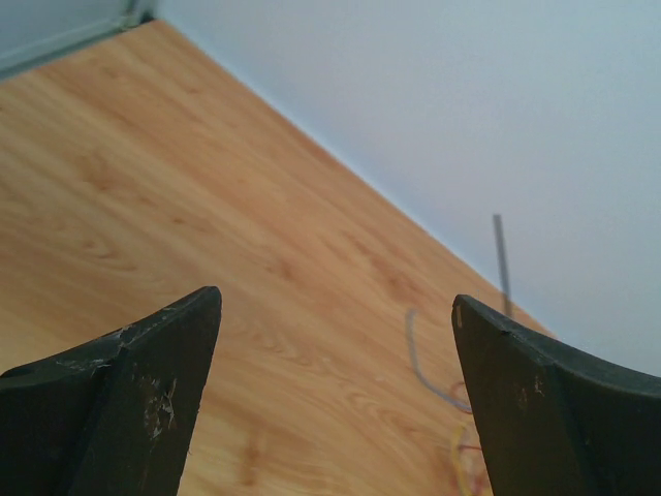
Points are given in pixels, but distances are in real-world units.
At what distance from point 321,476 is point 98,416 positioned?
282mm

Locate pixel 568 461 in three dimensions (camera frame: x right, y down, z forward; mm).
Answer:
(43, 39, 75)

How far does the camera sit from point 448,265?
2.054 feet

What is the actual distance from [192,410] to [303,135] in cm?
49.7

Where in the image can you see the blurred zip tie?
(502, 264)

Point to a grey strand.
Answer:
(413, 357)

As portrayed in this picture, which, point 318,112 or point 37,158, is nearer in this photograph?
point 37,158

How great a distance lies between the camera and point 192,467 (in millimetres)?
265

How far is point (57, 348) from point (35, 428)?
237 mm

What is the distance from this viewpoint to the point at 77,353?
0.290 feet

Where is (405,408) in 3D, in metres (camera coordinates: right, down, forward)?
(0.070, 0.160, 0.409)

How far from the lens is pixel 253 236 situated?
0.410 metres

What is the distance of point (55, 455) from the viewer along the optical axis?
2.58 inches

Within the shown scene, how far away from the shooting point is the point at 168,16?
54.4cm

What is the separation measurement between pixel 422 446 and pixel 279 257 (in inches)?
9.32

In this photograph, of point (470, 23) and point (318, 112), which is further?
point (318, 112)

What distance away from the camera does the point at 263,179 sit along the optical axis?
0.469 m

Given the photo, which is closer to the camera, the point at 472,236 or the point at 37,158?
the point at 37,158

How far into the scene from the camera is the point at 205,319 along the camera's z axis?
135 mm
